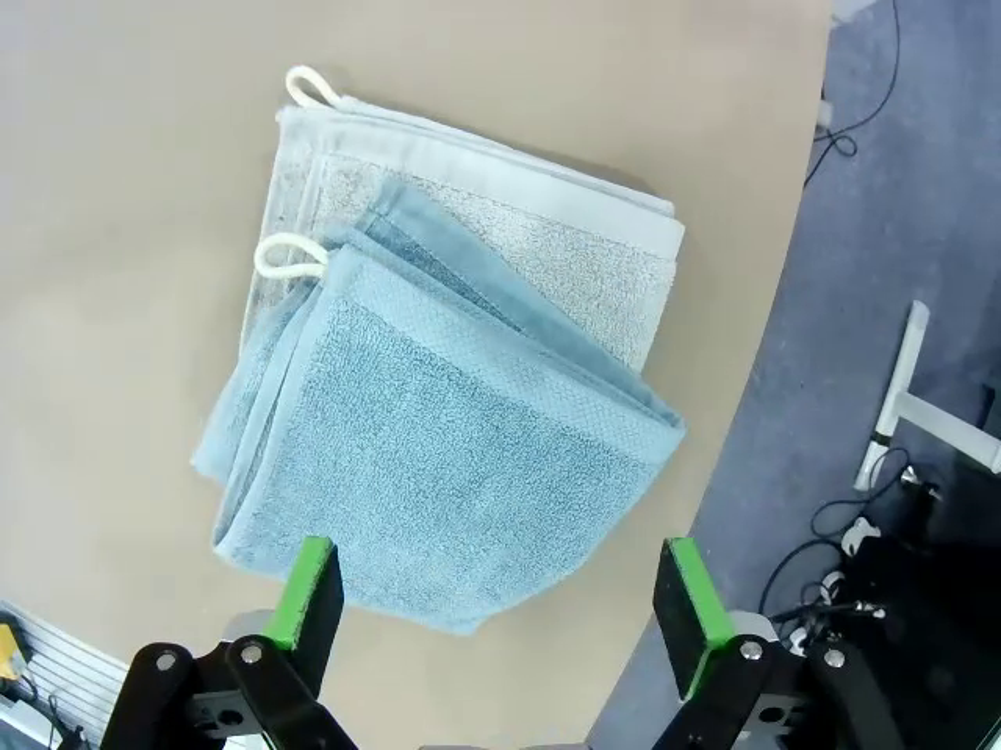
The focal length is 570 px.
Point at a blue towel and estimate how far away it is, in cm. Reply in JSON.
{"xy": [418, 414], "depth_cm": 23.2}
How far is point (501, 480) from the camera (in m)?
0.246
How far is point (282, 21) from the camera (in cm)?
22.8
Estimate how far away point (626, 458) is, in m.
0.243
